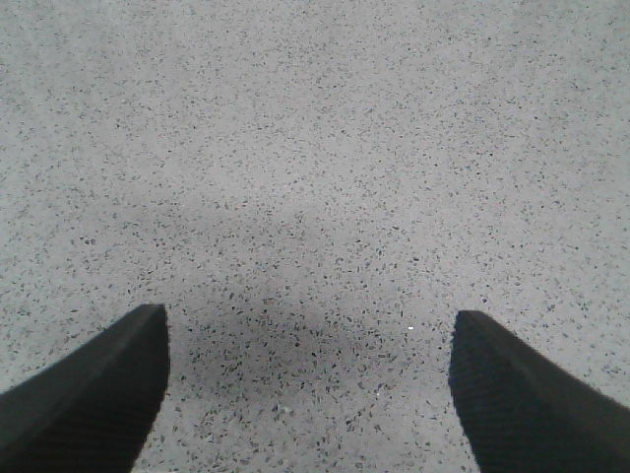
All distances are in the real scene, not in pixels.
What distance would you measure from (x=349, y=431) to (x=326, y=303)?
0.225ft

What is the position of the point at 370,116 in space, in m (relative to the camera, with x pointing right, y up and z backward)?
(0.043, 0.079, -0.353)

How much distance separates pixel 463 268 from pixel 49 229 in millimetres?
253

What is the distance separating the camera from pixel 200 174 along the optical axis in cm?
32.3

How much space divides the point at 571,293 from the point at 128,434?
0.884ft

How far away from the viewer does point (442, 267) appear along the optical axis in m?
0.293

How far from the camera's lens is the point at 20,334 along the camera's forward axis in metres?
0.267

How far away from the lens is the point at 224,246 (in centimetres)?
29.6

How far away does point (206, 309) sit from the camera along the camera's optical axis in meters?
0.276

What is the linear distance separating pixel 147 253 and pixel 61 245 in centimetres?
5.2

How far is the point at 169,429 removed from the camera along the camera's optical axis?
0.246 m

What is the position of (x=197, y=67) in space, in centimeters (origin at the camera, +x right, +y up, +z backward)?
(-8.8, 12.1, -37.3)

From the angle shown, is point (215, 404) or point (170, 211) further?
point (170, 211)

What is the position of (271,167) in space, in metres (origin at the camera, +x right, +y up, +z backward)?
(-0.028, 0.039, -0.328)

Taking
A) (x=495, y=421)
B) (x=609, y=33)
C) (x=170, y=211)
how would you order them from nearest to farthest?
(x=495, y=421) < (x=170, y=211) < (x=609, y=33)

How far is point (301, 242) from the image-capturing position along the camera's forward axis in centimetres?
29.9

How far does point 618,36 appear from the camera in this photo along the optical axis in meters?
0.403

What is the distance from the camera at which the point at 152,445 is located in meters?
0.242

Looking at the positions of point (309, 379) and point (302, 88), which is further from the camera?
point (302, 88)

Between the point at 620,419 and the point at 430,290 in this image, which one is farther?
the point at 430,290

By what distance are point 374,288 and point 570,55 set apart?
26.3 cm

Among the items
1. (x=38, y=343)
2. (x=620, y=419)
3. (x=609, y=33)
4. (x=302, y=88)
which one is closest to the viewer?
(x=620, y=419)
